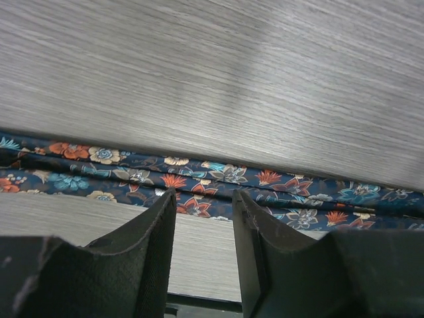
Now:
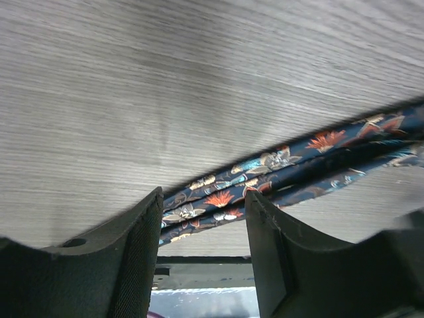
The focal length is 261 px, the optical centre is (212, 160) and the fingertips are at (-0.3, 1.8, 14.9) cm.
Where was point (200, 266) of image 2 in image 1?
[204, 310]
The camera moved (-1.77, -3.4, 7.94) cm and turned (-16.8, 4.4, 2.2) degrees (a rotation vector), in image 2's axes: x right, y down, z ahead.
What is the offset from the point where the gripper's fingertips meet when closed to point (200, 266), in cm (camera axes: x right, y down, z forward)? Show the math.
Match in image 1: (204, 310)
Lens distortion: small
With the camera's turn undone = (204, 310) rotated by (16.8, -4.4, -2.2) degrees = (190, 222)
Shift in y = 222 - 266 = -44 px
Pixels from centre = 222 - 160 = 62 px
Depth = (focal length × move down - pixels from centre × move ahead) / shift = (261 × (-3.4) - 62 × 7.94) / (-44) = (-887.4 - 492.28) / (-44) = -1379.68 / (-44) = 31.4 cm
Right of the camera ≈ -1.5 cm
Down from the camera ≈ 12.9 cm
From the fingertips = (right, down, depth) - fingertips = (-1.5, 12.9, 31.4) - (-0.3, 1.8, 14.9) = (-1.2, 11.1, 16.5) cm
If I closed now, would that point be between the fingertips? no
